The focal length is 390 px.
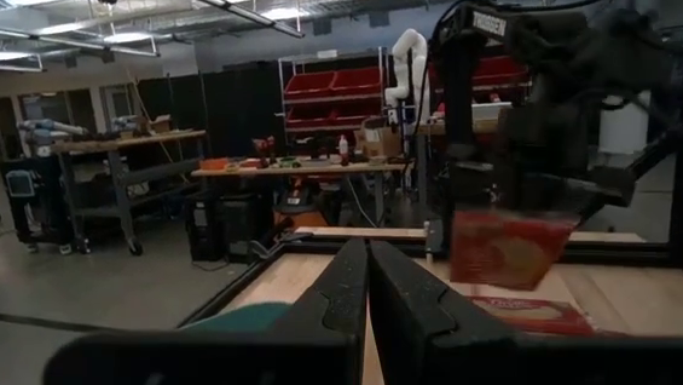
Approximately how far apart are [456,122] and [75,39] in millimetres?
6343

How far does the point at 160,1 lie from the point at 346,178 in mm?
3853

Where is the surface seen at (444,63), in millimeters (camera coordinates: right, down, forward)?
(176, -221, 671)

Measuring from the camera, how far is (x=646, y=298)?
606mm

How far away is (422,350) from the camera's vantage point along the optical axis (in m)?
0.064

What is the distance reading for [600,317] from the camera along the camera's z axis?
56.6 cm

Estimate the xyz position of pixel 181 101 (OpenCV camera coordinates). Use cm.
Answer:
(-212.0, -121.2, 514.4)

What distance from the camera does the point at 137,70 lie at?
5.548 meters

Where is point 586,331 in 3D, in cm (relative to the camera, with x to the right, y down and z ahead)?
(33.5, 18.9, 53.5)

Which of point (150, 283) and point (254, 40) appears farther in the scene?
point (254, 40)

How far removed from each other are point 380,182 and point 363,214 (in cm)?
33.4

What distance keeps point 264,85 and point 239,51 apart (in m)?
1.092

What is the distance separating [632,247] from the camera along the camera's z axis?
0.744 m

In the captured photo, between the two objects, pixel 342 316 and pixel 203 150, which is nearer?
pixel 342 316

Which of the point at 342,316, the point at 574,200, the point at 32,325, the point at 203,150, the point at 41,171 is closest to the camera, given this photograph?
the point at 342,316

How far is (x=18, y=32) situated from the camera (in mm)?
4902

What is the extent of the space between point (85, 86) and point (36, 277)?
307.8cm

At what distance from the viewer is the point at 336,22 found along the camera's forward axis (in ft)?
18.559

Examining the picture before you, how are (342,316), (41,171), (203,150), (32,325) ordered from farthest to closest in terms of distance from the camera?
(203,150) > (41,171) > (32,325) > (342,316)

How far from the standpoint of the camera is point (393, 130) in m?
3.318

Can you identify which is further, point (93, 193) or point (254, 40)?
point (254, 40)

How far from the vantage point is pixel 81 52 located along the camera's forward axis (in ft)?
17.598

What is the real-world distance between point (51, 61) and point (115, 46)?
861mm
